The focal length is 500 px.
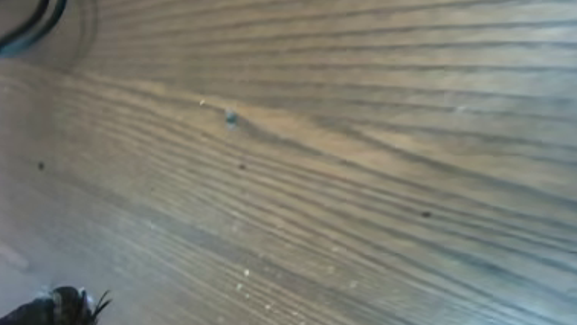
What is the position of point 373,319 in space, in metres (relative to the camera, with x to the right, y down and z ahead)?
(0.036, 0.065, 0.206)

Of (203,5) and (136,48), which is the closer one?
(203,5)

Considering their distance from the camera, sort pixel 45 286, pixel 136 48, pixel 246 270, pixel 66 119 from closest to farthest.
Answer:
pixel 246 270 < pixel 136 48 < pixel 66 119 < pixel 45 286

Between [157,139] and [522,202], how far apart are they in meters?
0.197

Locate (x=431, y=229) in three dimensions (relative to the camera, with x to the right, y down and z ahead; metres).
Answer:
(0.053, 0.025, 0.181)

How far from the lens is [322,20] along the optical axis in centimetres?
19.7

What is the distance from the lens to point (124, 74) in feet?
0.972

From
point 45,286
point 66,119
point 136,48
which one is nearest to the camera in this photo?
point 136,48

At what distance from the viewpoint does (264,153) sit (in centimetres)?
23.1

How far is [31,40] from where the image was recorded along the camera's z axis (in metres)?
0.366

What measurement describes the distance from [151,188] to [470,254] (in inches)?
7.46

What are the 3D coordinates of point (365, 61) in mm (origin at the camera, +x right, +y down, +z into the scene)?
(30, -39, 187)

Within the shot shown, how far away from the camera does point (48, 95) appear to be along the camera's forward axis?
0.361m

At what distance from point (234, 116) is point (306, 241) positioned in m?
0.069

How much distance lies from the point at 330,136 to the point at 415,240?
5.4cm

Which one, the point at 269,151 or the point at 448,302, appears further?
the point at 269,151

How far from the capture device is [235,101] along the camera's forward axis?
0.781ft

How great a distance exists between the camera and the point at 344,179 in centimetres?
20.4

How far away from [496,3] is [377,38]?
0.150ft

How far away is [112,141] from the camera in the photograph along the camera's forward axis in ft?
1.038

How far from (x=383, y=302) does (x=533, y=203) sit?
0.076m

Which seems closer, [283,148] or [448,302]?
[448,302]

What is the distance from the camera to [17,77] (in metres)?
0.389
